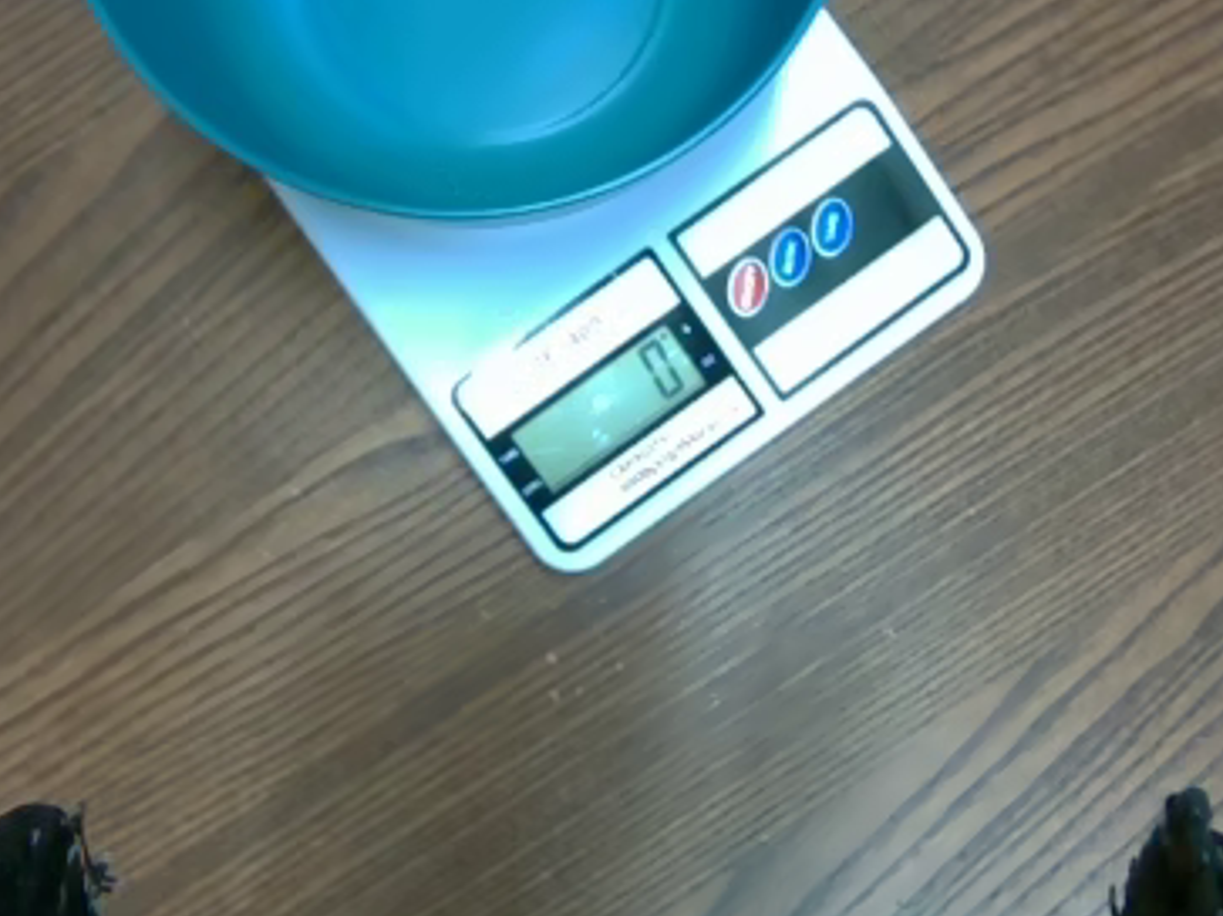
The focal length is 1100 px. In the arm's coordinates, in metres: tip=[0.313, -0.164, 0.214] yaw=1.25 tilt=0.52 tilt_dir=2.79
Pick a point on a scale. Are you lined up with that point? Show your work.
Scale: at (655, 382)
Going straight down, the gripper lands at: (605, 650)
Offset right in the picture ≈ 0.013 m
Offset up in the picture ≈ 0.075 m
Picture right, in the arm's axes = (cos(yaw), sin(yaw)) = (cos(1.25), sin(1.25)) = (0.315, 0.949)
Picture up, in the arm's axes = (-sin(yaw), cos(yaw)) = (-0.949, 0.315)
Move = offset right · picture right + offset up · picture up = 0.013 · (0.315, 0.949) + 0.075 · (-0.949, 0.315) = (-0.067, 0.036) m
Target = tip + move = (0.313, -0.164) + (-0.067, 0.036) = (0.246, -0.128) m
Distance to move = √((-0.067)² + 0.036²) = 0.076 m
Lined up (within 0.02 m)? 0.076 ≥ 0.02, so no
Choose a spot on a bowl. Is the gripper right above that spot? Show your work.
Bowl: at (453, 11)
Going straight down, the gripper lands at: (605, 650)
Offset right in the picture ≈ -0.042 m
Offset up in the picture ≈ 0.171 m
Picture right, in the arm's axes = (cos(yaw), sin(yaw)) = (cos(1.25), sin(1.25)) = (0.315, 0.949)
Picture up, in the arm's axes = (-sin(yaw), cos(yaw)) = (-0.949, 0.315)
Move = offset right · picture right + offset up · picture up = -0.042 · (0.315, 0.949) + 0.171 · (-0.949, 0.315) = (-0.176, 0.014) m
Target = tip + move = (0.313, -0.164) + (-0.176, 0.014) = (0.137, -0.150) m
Distance to move = √((-0.176)² + 0.014²) = 0.177 m
Lined up (within 0.02 m)? 0.177 ≥ 0.02, so no
